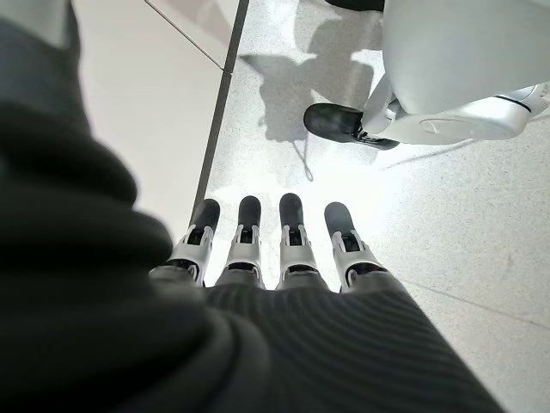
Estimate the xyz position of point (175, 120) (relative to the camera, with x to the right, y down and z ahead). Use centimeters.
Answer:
(-10.8, -12.5, 35.8)

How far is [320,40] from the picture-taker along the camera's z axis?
0.464 meters

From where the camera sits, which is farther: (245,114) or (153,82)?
(245,114)

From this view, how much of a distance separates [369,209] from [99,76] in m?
0.475

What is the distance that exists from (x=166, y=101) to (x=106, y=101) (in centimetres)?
9.4

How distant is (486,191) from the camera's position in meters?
0.460

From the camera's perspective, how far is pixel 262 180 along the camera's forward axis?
524 mm

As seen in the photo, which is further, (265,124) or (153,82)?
(265,124)

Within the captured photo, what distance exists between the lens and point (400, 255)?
50.2cm

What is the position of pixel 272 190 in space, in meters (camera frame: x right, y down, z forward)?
(0.042, -0.038, 0.525)

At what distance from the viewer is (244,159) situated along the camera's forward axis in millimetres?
523

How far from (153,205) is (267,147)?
25.4 cm

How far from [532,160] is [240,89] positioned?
550mm

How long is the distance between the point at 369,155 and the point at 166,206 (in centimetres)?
38.6

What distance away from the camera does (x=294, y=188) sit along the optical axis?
0.518 m

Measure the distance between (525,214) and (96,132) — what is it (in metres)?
0.688

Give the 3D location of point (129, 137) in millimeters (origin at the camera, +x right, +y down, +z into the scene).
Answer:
(-138, -80, 285)

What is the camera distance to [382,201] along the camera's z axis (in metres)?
0.496

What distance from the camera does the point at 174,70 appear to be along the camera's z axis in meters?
0.319

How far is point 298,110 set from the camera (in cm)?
49.3
